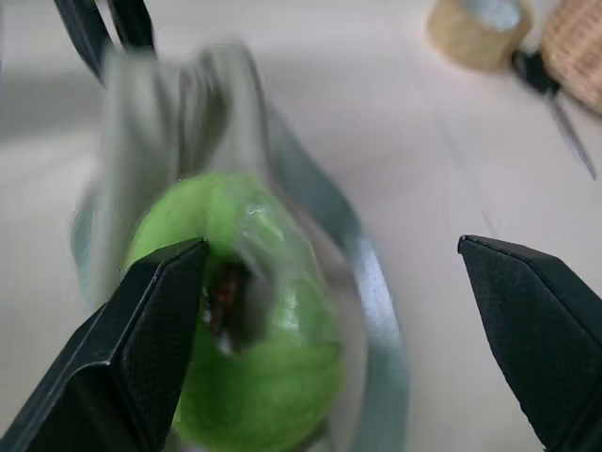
Q1. Tell me the distance from the camera to the spot at pixel [138, 363].
A) 0.014 metres B) 0.062 metres C) 0.022 metres D) 0.037 metres
A1. B)

Q2. Depth-wise, the spot at pixel [544, 319] or the spot at pixel [452, 173]: which comes first?
A) the spot at pixel [544, 319] B) the spot at pixel [452, 173]
A2. A)

Q3. Compute the depth of the spot at pixel [539, 379] in camera coordinates.
A) 0.007 metres B) 0.015 metres C) 0.070 metres D) 0.032 metres
A3. C)

Q4. What's the distance from my viewpoint to the spot at pixel [121, 141]?
A) 0.096 metres B) 0.135 metres
A4. B)

